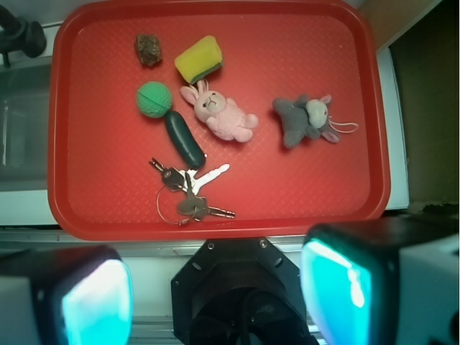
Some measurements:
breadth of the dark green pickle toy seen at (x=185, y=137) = 2.3 centimeters
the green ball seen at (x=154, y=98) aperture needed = 4.0 centimeters
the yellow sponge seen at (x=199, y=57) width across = 3.7 centimeters
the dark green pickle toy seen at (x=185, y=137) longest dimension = 7.5 centimeters
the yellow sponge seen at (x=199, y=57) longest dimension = 5.4 centimeters
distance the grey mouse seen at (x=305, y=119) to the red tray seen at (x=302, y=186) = 8.0 centimeters
